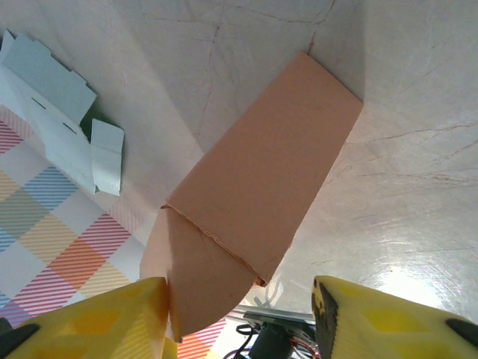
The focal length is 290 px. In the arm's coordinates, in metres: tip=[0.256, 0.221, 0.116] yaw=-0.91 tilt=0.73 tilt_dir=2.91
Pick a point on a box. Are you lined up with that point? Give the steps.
Box: pixel (261, 164)
Going straight down, the gripper lands at: (240, 291)
Error right in the image ≈ -0.017 m (measured in the arm's xy plane; from this camera angle, the point appears right of the landing spot)
Error up in the image ≈ 0.013 m
Image right, in the arm's axes = (cos(yaw), sin(yaw)) = (cos(-0.91), sin(-0.91)) = (0.614, -0.790)
Image up, in the arm's axes = (-sin(yaw), cos(yaw)) = (0.790, 0.614)
Move = error right × image right + error up × image up = -0.017 × (0.614, -0.790) + 0.013 × (0.790, 0.614) = (0.000, 0.021) m
Target = tip + move = (0.256, 0.221) + (0.000, 0.021) = (0.256, 0.242) m
Distance to move = √(0.000² + 0.021²) = 0.021 m
Lined up (within 0.02 m)? 0.021 ≥ 0.02, so no
